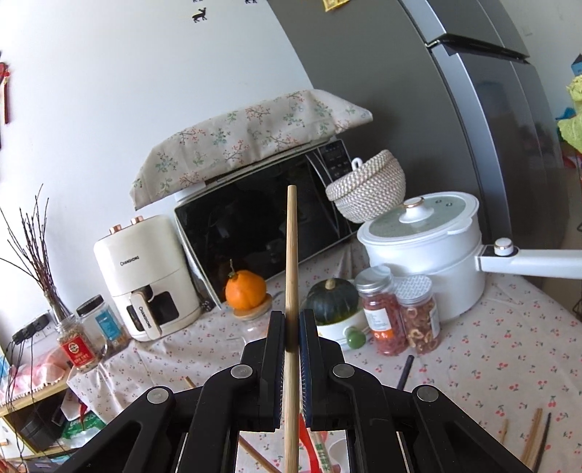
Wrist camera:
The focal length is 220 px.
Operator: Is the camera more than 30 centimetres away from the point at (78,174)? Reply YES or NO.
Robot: YES
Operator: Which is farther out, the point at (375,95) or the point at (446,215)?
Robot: the point at (375,95)
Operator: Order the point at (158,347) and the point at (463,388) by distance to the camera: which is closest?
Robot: the point at (463,388)
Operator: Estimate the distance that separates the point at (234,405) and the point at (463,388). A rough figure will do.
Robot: 36 centimetres
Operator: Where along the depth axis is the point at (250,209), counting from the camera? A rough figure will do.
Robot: 60 centimetres
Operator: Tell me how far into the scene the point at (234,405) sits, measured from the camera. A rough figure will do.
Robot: 7 centimetres
